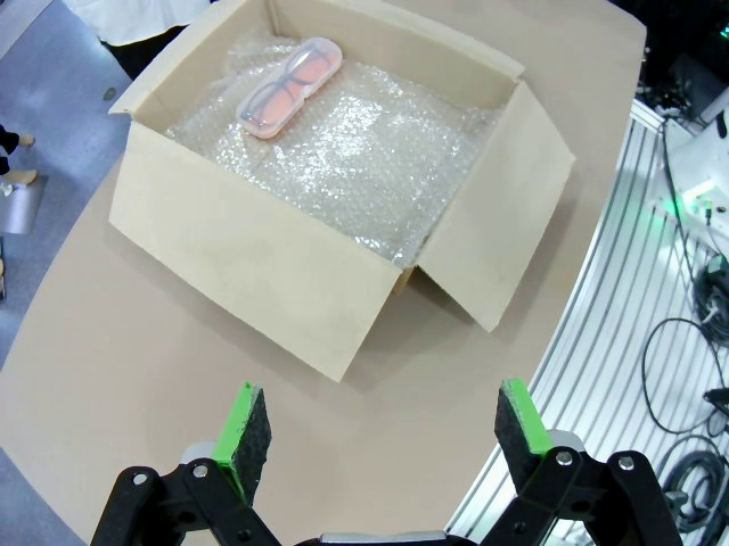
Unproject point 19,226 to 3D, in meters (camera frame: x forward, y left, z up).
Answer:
(1.474, 1.649, 0.251)

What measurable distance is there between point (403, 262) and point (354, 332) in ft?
0.315

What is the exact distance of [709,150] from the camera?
0.529m

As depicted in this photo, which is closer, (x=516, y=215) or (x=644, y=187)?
(x=516, y=215)

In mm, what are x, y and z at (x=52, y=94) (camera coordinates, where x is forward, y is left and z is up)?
(1672, 1744, 1034)

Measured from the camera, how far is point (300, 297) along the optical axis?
1.227ft

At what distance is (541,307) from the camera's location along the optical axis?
436mm

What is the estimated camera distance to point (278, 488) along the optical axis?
391 mm

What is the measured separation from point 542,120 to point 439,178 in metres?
0.137

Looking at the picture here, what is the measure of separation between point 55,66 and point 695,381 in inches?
121.35

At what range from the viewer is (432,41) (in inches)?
16.33

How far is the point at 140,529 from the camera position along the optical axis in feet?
0.238

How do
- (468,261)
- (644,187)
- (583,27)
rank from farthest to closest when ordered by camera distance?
1. (644,187)
2. (583,27)
3. (468,261)

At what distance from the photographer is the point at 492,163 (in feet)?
1.198

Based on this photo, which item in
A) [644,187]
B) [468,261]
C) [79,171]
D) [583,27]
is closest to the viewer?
[468,261]

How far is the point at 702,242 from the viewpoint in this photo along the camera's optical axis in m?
0.613

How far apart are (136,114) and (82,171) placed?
1.569 m

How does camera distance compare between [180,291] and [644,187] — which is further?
[644,187]

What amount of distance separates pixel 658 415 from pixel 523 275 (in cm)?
39.8

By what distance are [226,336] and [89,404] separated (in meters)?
0.207

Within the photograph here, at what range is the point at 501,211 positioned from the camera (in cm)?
37.8

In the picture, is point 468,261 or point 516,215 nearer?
point 468,261

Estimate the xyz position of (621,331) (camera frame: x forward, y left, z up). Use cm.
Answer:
(58.0, -41.9, -8.5)
